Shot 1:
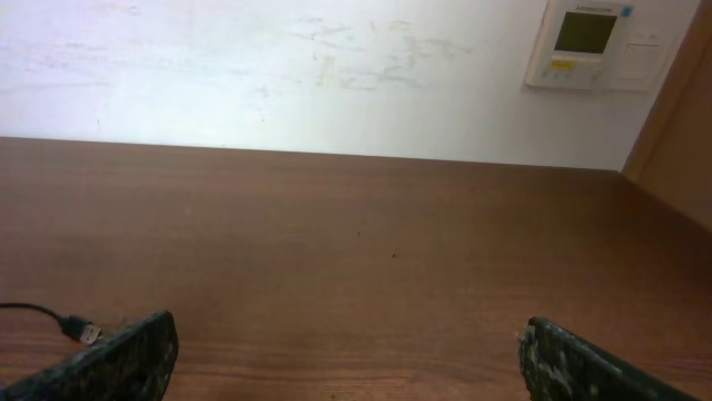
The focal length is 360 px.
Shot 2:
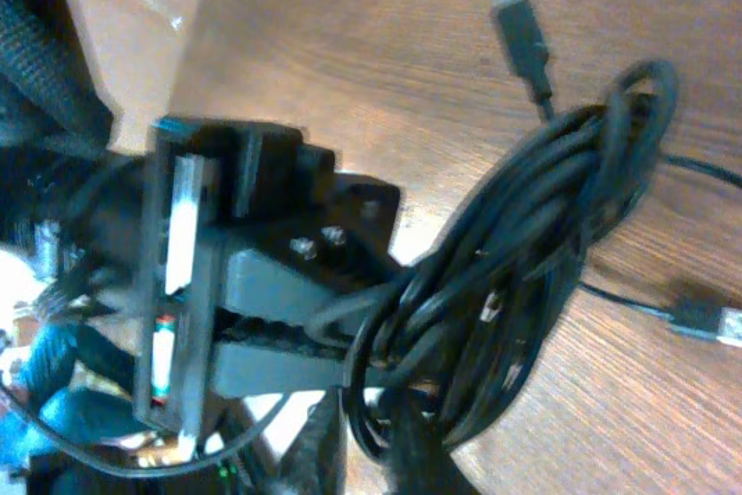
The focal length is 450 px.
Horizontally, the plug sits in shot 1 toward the left.
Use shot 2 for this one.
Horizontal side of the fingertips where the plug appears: right
